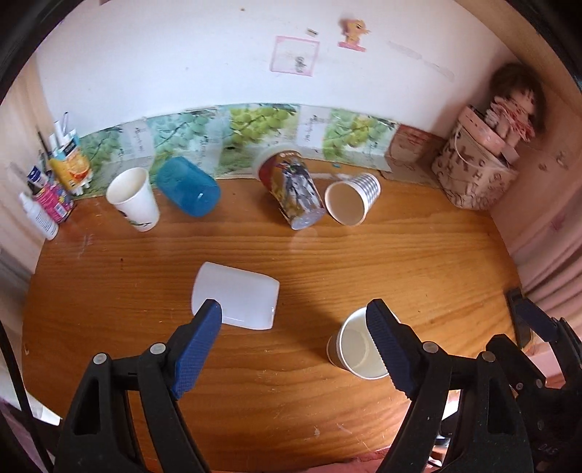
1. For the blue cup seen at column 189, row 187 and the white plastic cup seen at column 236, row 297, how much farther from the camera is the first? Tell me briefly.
About 7.0cm.
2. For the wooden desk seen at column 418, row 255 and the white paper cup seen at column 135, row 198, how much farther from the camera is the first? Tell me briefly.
About 10.4cm.
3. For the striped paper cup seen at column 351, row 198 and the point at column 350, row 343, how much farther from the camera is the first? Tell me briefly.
About 6.3cm.
